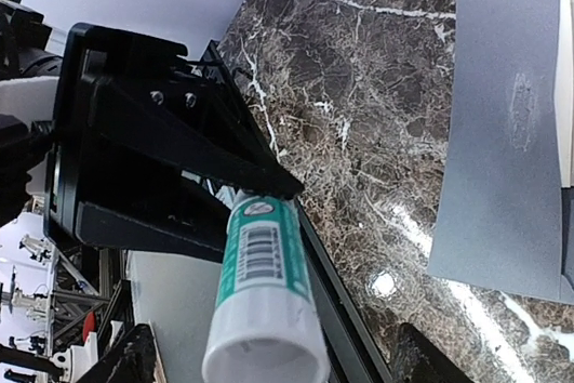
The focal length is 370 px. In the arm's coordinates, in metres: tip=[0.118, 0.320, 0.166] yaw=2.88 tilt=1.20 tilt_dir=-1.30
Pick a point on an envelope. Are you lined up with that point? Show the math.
Envelope: at (516, 234)
Spot straight below the gripper: (487, 321)
Error right in the picture ~ 0.030 m
Error up in the picture ~ 0.044 m
Picture right, in the arm's axes = (cos(yaw), sin(yaw)) = (cos(2.88), sin(2.88)) = (-0.966, 0.259)
Picture up, in the arm's axes = (-sin(yaw), cos(yaw)) = (-0.259, -0.966)
Move = error right * picture right + error up * picture up = 0.030 * (-0.966, 0.259) + 0.044 * (-0.259, -0.966) = (-0.040, -0.035) m
New position = tip + move = (0.118, 0.320) + (-0.040, -0.035) = (0.078, 0.285) m
Distance to move = sqrt((-0.040)**2 + (-0.035)**2) = 0.053 m
Lined up (within 0.02 m)? 0.053 >= 0.02, so no
